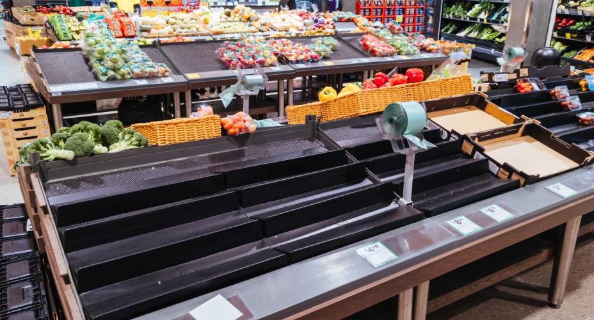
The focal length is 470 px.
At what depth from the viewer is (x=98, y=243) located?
1.66 meters

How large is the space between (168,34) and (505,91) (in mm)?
3999

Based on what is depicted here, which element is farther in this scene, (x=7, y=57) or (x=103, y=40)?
(x=7, y=57)

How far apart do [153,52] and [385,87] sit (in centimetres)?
290

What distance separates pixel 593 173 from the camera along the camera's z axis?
2561 mm

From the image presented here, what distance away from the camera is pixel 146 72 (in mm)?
4283

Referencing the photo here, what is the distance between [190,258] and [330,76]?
185 inches

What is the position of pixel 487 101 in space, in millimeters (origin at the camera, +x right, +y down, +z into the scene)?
(1242, -382, 3091)

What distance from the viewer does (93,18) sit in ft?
19.8

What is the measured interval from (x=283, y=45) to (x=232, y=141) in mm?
3304

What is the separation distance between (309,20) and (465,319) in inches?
205

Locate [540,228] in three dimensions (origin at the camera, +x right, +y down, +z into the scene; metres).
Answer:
(1.13, 0.32, 2.20)

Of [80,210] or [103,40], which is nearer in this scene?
[80,210]

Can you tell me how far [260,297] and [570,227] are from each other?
179 cm

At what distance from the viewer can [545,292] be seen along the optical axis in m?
2.81

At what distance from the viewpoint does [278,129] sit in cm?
246

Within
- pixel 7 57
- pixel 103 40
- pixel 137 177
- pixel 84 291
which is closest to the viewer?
pixel 84 291

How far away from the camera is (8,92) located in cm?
480

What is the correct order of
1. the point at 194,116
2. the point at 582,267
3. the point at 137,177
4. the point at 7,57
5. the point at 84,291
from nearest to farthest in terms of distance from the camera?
the point at 84,291, the point at 137,177, the point at 194,116, the point at 582,267, the point at 7,57

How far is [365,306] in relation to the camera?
1.70 metres

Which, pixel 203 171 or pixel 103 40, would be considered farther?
pixel 103 40

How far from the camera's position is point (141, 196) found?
1820mm

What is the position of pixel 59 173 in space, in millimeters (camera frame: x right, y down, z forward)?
(-985, 57, 1960)
